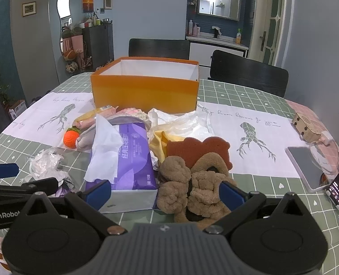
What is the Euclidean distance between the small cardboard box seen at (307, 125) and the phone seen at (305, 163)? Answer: 0.170 m
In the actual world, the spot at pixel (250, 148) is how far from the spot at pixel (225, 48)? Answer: 1.883 m
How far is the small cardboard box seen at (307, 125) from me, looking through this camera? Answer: 0.427 m
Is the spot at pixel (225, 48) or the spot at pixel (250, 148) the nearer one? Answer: the spot at pixel (250, 148)
